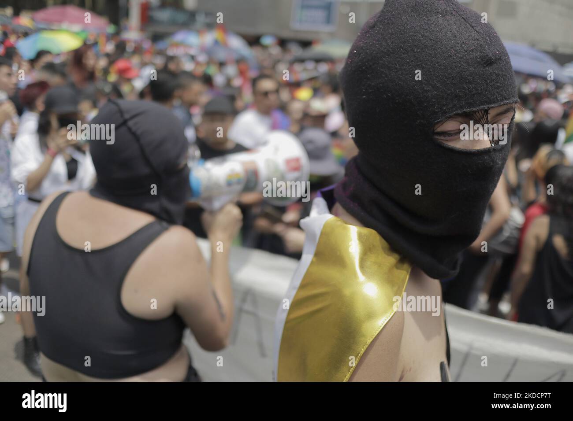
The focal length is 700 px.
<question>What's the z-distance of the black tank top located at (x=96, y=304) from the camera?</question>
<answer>Roughly 75.9 inches.</answer>
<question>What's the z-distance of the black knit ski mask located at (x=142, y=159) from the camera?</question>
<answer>Roughly 78.0 inches.</answer>
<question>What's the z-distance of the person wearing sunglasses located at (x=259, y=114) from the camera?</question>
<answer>Roughly 170.3 inches.</answer>
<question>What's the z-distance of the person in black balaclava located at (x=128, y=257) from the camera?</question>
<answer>Roughly 75.4 inches.</answer>
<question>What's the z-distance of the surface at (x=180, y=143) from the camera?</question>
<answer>Roughly 80.5 inches.</answer>
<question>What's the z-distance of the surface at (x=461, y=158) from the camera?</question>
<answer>Roughly 63.0 inches.</answer>
